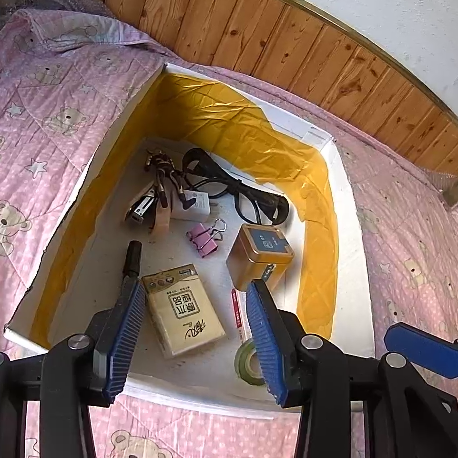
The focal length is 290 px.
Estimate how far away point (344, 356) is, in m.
0.067
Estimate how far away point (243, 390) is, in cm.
23.5
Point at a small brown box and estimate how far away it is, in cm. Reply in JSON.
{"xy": [261, 253], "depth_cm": 26.2}
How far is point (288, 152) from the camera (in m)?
0.361
